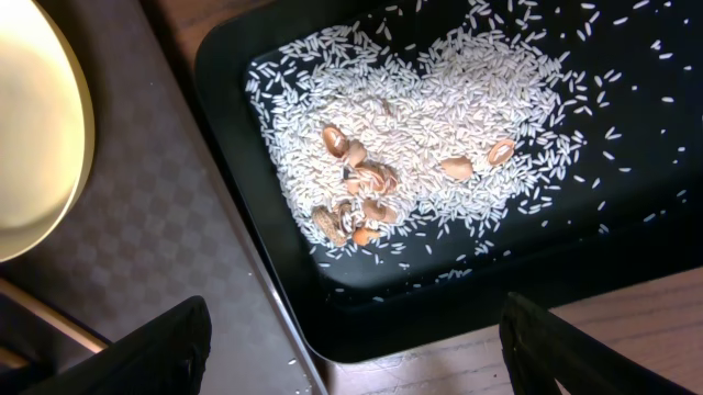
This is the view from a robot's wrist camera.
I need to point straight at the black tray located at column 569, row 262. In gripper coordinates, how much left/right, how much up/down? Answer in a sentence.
Aligning the claw with the black tray located at column 569, row 262 in the end effector's frame takes 131 millimetres right and 52 millimetres down.

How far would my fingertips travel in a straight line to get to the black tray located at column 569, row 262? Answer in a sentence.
The gap from the gripper tips to the black tray located at column 569, row 262 is around 175 millimetres.

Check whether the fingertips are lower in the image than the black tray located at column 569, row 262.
Yes.

